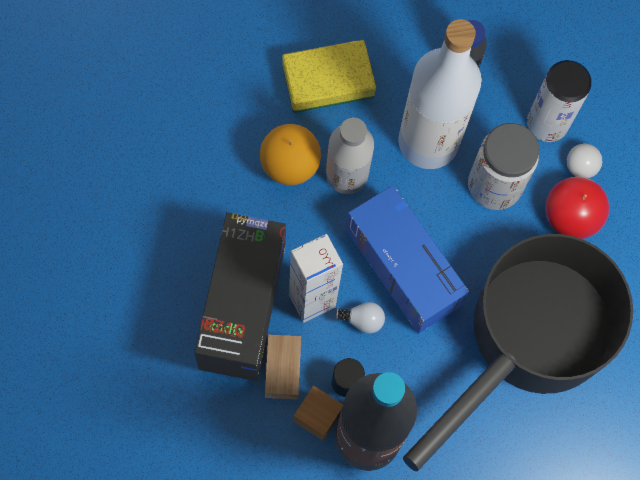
(1) I want to know how far the point at (302, 176) is from the camera. Roughly is fine.
Solution: 1.6m
(2) I want to know how far the box @ (241, 296) is from the camera. Roughly is fine.
Solution: 1.5m
(3) I want to know how far the point at (499, 310) is from the camera. Roughly is fine.
Solution: 1.6m
